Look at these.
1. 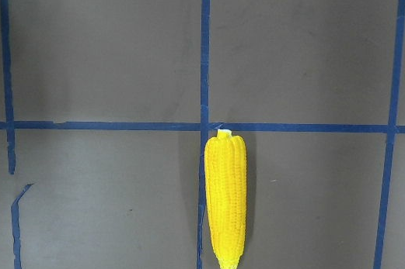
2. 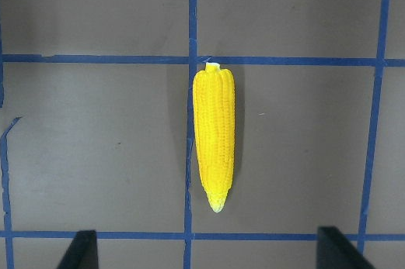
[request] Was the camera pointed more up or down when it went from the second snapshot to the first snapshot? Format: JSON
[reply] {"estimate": "up"}
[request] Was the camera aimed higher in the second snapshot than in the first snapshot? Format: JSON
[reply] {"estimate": "no"}
